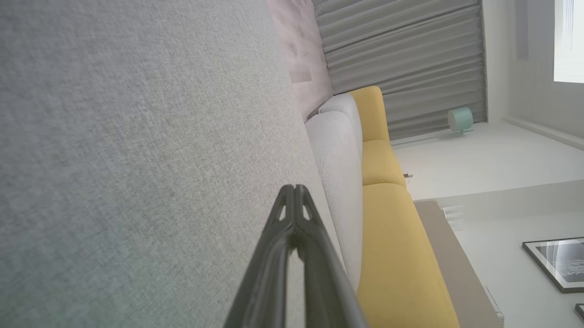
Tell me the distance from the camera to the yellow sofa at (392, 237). The depth is 1.13 m.
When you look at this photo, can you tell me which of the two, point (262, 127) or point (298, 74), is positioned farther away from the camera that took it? Point (298, 74), I'd say.
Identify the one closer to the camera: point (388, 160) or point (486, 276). Going with point (486, 276).
